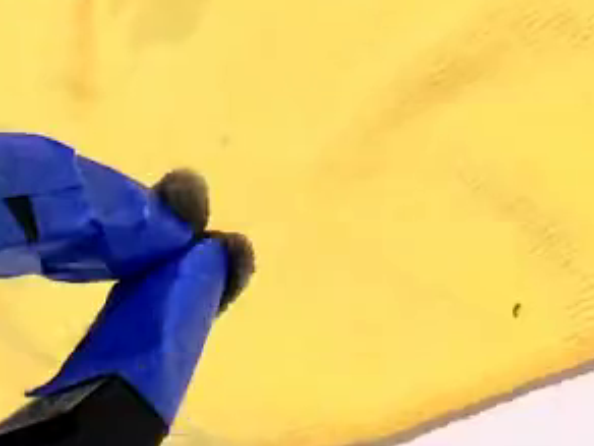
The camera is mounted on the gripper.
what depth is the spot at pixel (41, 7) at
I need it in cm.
~36.4 cm
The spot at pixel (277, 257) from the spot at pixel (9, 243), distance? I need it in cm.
~17.6 cm
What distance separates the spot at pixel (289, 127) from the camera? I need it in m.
~0.275 m
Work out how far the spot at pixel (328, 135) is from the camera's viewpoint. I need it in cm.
~26.3 cm
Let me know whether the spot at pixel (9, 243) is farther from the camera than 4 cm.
Yes
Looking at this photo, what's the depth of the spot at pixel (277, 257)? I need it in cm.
~26.9 cm
